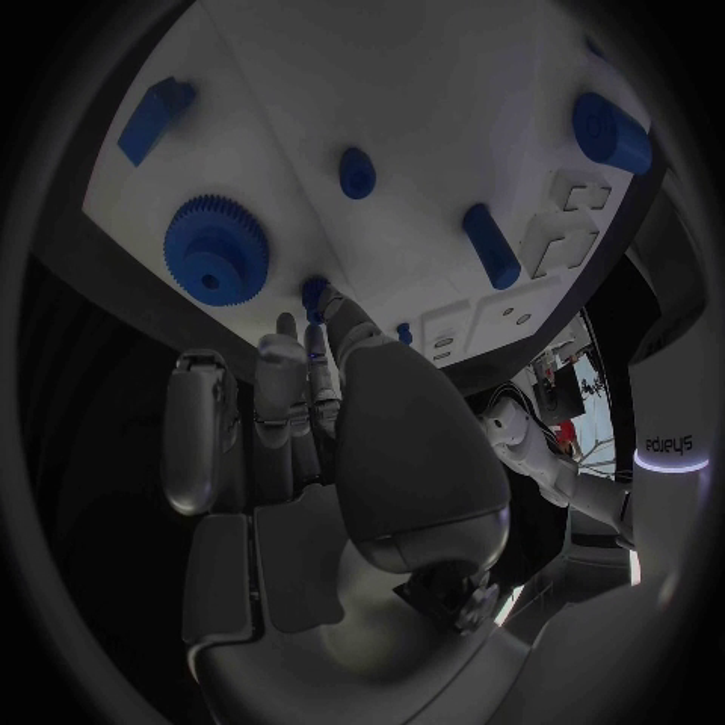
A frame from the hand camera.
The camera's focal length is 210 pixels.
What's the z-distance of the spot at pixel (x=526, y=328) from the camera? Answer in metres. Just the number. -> 0.253
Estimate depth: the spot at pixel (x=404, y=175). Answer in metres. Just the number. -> 0.075
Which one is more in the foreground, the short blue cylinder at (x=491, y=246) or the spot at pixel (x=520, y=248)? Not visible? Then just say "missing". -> short blue cylinder at (x=491, y=246)
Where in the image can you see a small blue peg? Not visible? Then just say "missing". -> (x=314, y=295)
